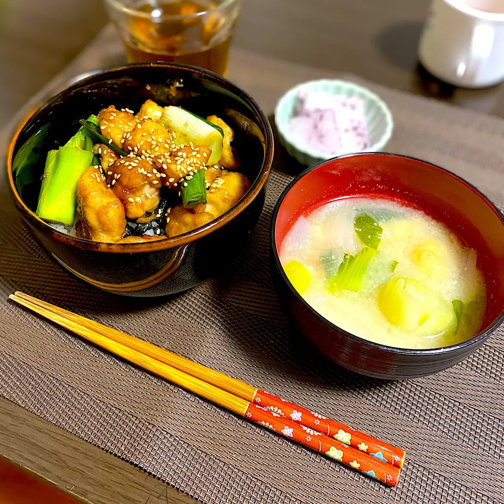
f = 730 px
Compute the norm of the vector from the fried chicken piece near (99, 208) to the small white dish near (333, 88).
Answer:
231 millimetres
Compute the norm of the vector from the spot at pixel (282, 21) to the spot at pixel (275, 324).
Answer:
359 millimetres
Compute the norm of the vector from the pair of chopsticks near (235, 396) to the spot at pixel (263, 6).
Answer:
432 millimetres
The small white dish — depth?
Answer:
521 millimetres
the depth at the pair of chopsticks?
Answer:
365 millimetres
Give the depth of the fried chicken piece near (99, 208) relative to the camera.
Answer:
359 millimetres
